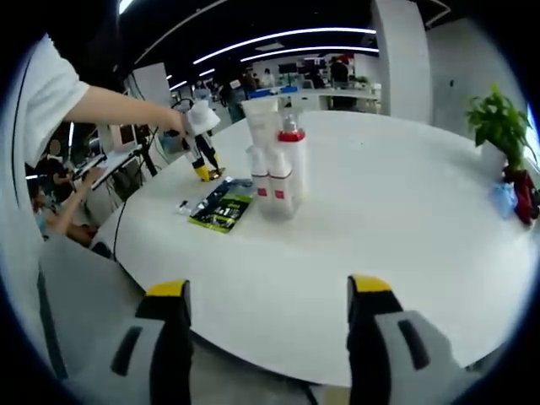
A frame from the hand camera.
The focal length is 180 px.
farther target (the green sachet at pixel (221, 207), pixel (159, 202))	pixel (159, 202)
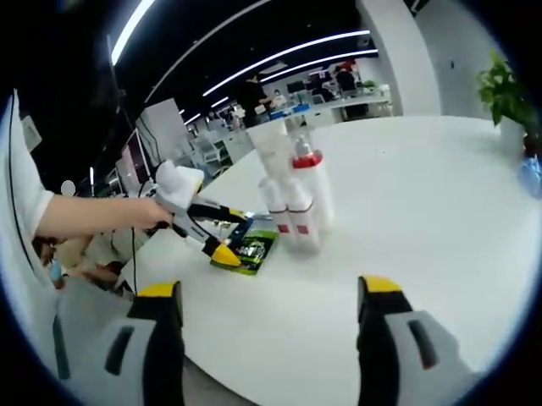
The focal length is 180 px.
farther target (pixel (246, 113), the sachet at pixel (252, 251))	pixel (246, 113)
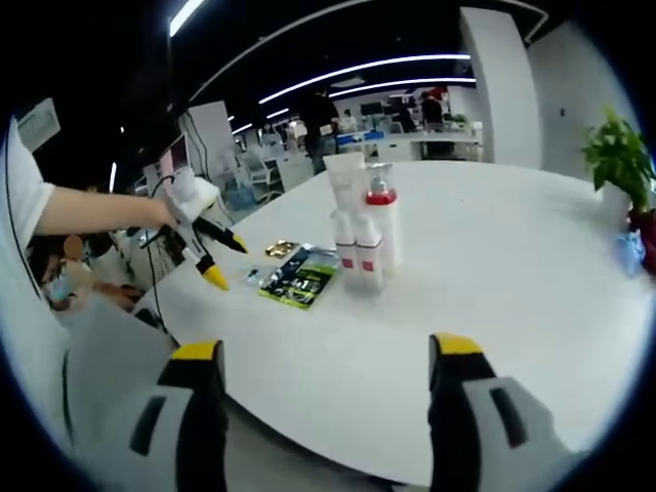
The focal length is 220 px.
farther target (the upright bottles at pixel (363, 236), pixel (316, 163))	pixel (316, 163)
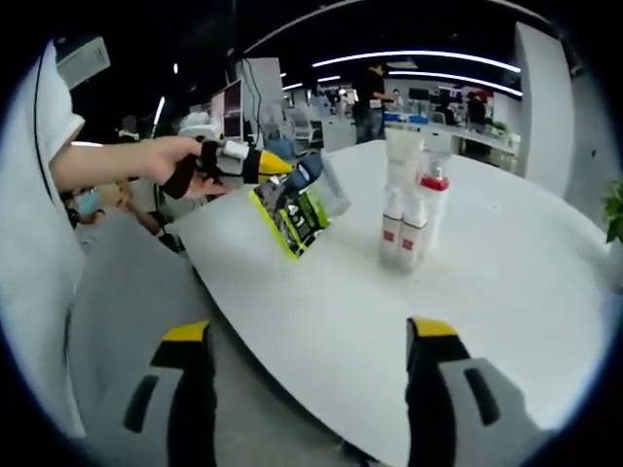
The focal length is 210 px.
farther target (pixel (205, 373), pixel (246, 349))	pixel (246, 349)
